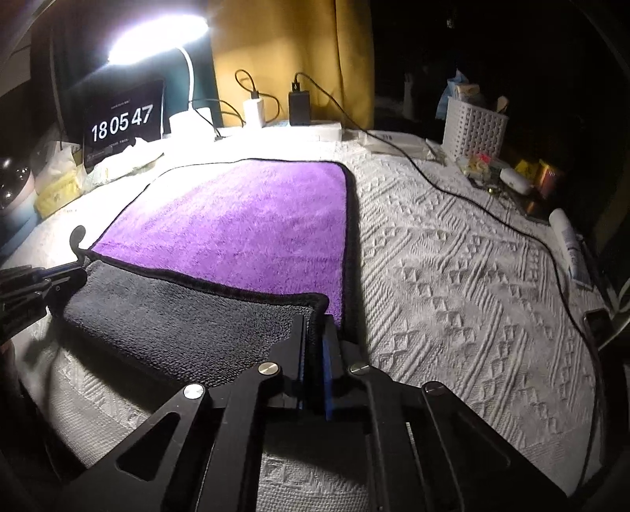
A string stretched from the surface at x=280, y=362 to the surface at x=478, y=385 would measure 5.0 inches.
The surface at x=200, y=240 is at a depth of 8.1 inches.
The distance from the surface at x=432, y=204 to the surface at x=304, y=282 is 7.1 inches.
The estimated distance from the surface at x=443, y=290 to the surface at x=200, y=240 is 8.3 inches.
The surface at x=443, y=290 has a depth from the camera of 6.5 inches.
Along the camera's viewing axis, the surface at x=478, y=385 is 4.3 inches out.
